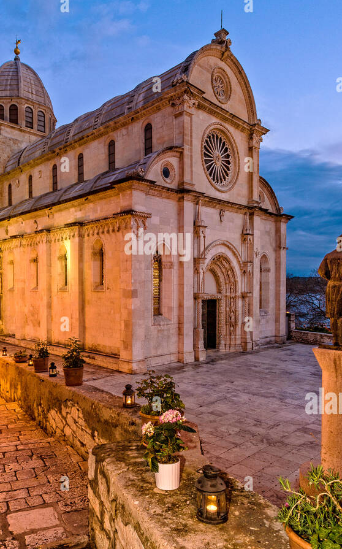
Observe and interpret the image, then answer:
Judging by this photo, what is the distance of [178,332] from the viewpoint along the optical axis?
608 inches

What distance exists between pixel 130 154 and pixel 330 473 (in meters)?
17.1

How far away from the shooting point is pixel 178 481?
357cm

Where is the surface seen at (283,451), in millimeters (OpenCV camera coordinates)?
(2170, 3429, 7377)

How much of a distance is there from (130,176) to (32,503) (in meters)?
10.2

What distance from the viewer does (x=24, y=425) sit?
923 centimetres

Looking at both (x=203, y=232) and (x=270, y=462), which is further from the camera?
(x=203, y=232)

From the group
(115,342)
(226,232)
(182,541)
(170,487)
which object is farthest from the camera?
(226,232)

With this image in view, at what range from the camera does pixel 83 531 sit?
16.7ft

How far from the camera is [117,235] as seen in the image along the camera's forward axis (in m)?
14.0

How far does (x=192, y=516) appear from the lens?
310cm

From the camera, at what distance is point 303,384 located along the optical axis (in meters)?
12.5

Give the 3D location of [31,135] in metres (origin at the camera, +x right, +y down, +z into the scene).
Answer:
(-11.92, -11.84, 31.47)

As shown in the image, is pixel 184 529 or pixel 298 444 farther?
pixel 298 444

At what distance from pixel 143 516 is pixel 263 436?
5631 mm

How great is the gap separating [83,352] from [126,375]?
3.41 m

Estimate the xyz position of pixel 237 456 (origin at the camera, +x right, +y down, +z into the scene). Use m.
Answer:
(1.23, 3.40, 7.08)

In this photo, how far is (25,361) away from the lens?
1175 centimetres

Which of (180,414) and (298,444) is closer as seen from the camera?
(180,414)

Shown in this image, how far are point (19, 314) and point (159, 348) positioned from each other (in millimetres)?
9643

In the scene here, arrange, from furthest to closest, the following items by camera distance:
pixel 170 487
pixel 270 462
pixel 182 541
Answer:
pixel 270 462 → pixel 170 487 → pixel 182 541

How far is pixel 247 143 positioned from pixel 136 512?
19.8 meters

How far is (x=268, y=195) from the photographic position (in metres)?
22.0
